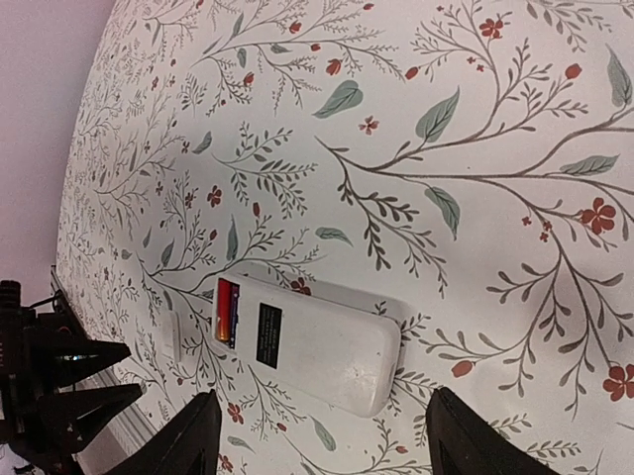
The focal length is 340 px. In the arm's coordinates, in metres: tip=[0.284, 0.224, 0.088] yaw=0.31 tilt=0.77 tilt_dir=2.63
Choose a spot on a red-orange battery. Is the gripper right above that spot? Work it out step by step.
Red-orange battery: pixel (223, 309)
Where the gripper would land: (403, 357)
Error right in the image ≈ -0.122 m
Error up in the image ≈ 0.018 m
Image right, in the arm's axes = (cos(yaw), sin(yaw)) = (cos(0.31), sin(0.31)) = (0.952, 0.305)
Image up, in the arm's axes = (-sin(yaw), cos(yaw)) = (-0.305, 0.952)
Move = error right × image right + error up × image up = -0.122 × (0.952, 0.305) + 0.018 × (-0.305, 0.952) = (-0.122, -0.020) m
New position = tip + move = (0.284, 0.224) + (-0.122, -0.020) = (0.162, 0.204) m
Length of the move = √((-0.122)² + (-0.020)²) = 0.124 m
Lined up (within 0.02 m)? 0.124 ≥ 0.02, so no
